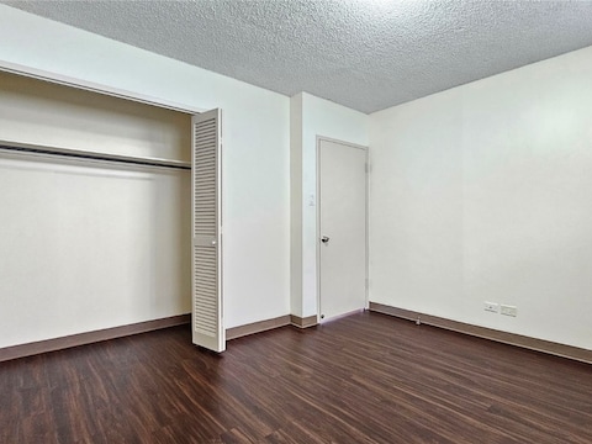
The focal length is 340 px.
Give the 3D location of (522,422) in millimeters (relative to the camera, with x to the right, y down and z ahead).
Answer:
(1327, 1174, 1873)

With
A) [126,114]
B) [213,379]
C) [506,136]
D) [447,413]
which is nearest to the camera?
[447,413]

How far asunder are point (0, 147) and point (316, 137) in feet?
9.43

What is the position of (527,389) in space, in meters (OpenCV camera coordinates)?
(1.62, 1.17, 2.24)

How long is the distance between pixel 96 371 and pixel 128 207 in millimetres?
1645

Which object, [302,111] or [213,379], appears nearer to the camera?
[213,379]

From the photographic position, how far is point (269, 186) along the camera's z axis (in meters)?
3.86

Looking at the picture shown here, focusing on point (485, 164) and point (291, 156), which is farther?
point (291, 156)

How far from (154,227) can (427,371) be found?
10.3 feet

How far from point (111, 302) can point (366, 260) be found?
2.93 m

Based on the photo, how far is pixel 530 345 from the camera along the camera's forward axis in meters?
2.94

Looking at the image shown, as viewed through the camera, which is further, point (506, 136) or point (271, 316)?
point (271, 316)

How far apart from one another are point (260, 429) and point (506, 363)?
2069mm

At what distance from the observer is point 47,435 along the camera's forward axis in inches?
80.9

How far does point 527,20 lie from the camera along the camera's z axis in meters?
2.29

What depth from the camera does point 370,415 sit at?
2.05 meters

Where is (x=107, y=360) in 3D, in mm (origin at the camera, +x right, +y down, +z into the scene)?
(-1567, 1173, 3095)

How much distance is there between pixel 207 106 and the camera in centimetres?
346

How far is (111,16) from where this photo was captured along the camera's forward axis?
259cm

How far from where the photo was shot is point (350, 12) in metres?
2.35

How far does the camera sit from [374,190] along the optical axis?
4.44 meters

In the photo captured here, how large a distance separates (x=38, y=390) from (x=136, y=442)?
1125 millimetres

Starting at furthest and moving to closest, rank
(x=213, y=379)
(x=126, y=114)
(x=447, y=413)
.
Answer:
(x=126, y=114)
(x=213, y=379)
(x=447, y=413)
